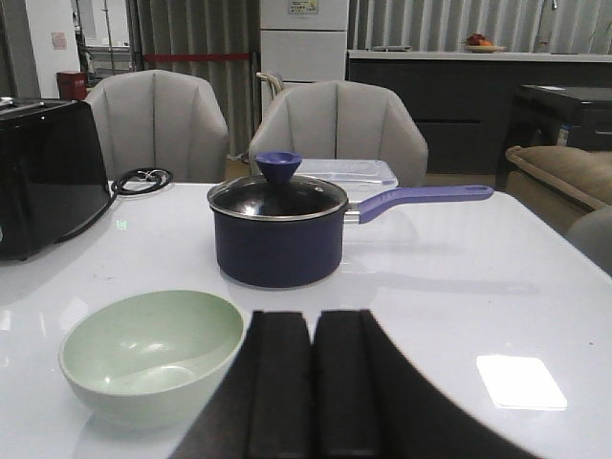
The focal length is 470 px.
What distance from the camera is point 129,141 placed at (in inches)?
60.41

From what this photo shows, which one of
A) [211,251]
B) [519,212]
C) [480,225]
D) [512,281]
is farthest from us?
[519,212]

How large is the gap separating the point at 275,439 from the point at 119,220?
0.731 m

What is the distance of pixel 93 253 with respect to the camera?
0.628 meters

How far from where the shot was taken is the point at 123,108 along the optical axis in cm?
152.8

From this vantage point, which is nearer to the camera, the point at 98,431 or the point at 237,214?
the point at 98,431

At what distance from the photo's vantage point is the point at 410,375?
0.090 meters

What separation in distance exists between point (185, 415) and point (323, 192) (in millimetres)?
317

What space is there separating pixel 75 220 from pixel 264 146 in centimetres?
66.8

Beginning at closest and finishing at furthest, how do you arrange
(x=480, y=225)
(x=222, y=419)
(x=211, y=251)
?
1. (x=222, y=419)
2. (x=211, y=251)
3. (x=480, y=225)

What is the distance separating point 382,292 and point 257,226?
6.46 inches

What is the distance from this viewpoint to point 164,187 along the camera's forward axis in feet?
2.983

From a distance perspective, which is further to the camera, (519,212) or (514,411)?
(519,212)

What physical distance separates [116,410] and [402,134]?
1.106m

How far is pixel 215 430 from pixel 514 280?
0.576 m

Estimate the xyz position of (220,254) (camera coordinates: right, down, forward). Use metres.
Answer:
(-0.101, 0.045, 0.576)

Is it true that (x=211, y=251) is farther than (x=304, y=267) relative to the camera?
Yes

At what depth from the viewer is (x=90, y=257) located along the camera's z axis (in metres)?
0.619

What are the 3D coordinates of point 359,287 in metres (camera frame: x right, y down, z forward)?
(0.066, 0.081, 0.555)

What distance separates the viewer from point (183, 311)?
438 millimetres

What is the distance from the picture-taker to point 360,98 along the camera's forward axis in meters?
1.365

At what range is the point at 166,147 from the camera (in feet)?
5.087

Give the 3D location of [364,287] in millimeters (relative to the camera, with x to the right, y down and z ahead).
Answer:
(73, 81, 556)
